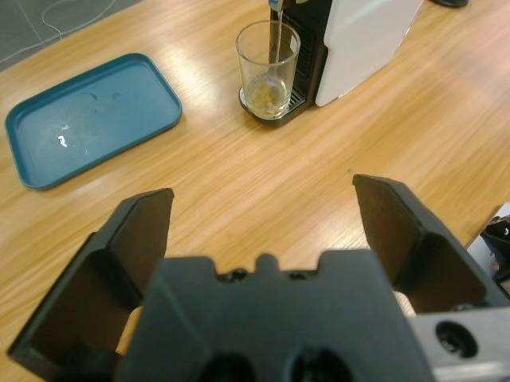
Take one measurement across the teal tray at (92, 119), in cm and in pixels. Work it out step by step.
Actual span: about 24.3 cm
Edges: (13, 156), (165, 80)
Span in pixels = sqrt((165 - 13)^2 + (156 - 80)^2) = 170 px
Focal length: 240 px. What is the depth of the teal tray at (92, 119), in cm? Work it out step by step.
Distance from the camera = focal length * actual span / span in pixels = 240 * 24.3 / 170 = 34.3 cm
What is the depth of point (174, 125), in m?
0.353
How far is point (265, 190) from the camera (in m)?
0.320
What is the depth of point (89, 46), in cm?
40.8
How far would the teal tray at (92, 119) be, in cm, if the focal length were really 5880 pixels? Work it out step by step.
Distance from the camera = focal length * actual span / span in pixels = 5880 * 24.3 / 170 = 840.5 cm
